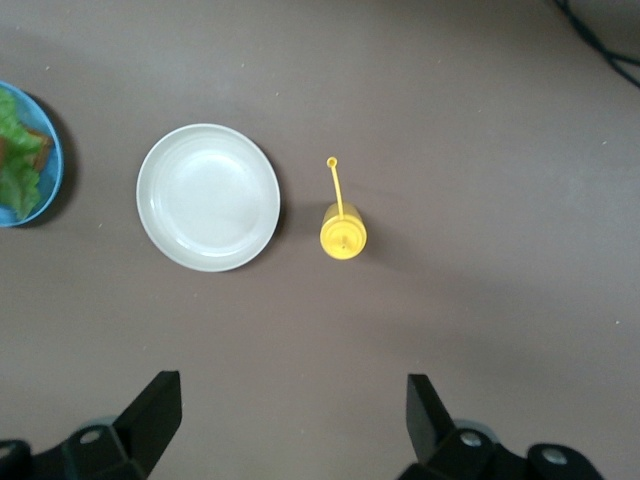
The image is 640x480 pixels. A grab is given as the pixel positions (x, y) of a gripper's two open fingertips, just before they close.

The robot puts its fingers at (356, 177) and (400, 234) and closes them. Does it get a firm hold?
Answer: No

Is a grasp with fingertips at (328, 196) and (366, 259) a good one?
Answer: Yes

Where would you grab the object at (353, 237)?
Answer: [[308, 244], [369, 205]]

